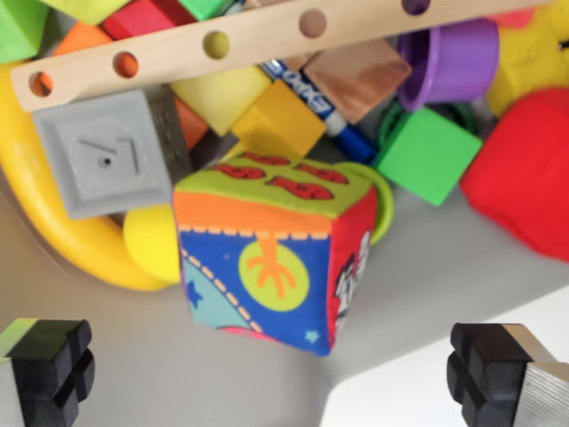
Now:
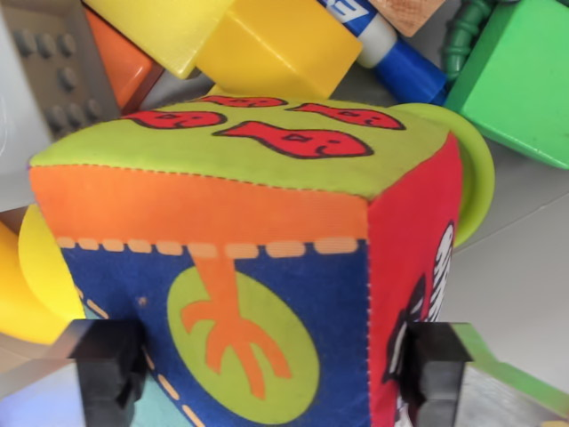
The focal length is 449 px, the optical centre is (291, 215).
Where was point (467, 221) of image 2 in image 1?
[377, 230]
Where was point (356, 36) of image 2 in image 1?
[323, 120]
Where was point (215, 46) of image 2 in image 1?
[244, 123]
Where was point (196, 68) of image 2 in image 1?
[229, 131]
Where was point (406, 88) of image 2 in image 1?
[351, 151]
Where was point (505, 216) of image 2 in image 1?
[406, 230]
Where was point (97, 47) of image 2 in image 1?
[178, 118]
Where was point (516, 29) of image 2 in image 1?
[409, 127]
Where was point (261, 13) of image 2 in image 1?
[271, 109]
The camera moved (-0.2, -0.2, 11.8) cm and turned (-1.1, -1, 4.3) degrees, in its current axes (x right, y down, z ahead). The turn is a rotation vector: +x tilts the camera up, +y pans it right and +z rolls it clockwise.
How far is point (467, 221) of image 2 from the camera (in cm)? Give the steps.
Match in image 1: (377, 230)
Lens distortion: small
Corrected for the turn = (377, 230) rotated by (1.1, 1, -4.3) degrees = (386, 215)
Disparity in x = 386 - 467 = -81 px
Pixels from centre = 386 - 291 = 95 px
Depth = (focal length * move right - pixels from centre * move ahead) / disparity = (449 * (-0.2) - 95 * 11.8) / (-81) = (-89.8 - 1121) / (-81) = -1210.8 / (-81) = 14.9 cm
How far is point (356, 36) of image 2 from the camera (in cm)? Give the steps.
Match in image 1: (323, 120)
Lens distortion: small
Corrected for the turn = (323, 120) rotated by (1.1, 1, -4.3) degrees = (323, 108)
Disparity in y = 108 - 36 = 72 px
Pixels from centre = 108 - 215 = -107 px
Depth = (focal length * move down - pixels from centre * move ahead) / disparity = (449 * (-0.2) - (-107) * 11.8) / 72 = (-89.8 - (-1262.6)) / 72 = 1172.8 / 72 = 16.3 cm
